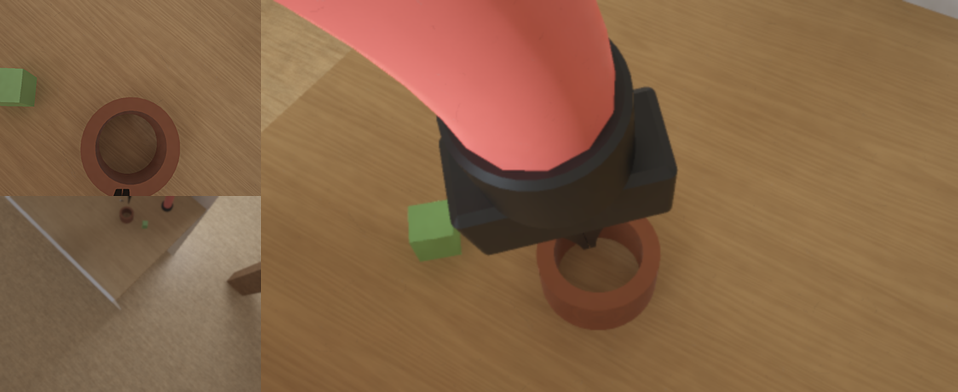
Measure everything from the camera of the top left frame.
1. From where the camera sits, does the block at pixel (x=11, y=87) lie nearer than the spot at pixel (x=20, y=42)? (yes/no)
Yes.
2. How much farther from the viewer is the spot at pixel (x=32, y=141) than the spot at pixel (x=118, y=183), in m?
Approx. 0.045 m.
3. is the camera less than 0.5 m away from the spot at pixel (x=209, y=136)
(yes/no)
Yes.
